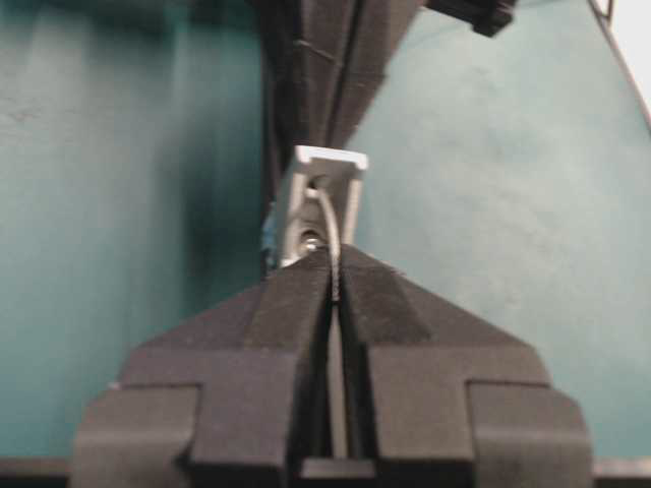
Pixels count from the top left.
Looking through the camera, pixel x=272, y=312 is about 8.5 cm away.
In camera coordinates, pixel x=566, y=236 has a depth of 26.8 cm.
Measured from the camera, the closer of pixel x=21, y=85 and pixel x=541, y=125 is pixel x=21, y=85.
The Euclidean distance from pixel x=272, y=312 to pixel x=21, y=85 measures 18.7 cm.
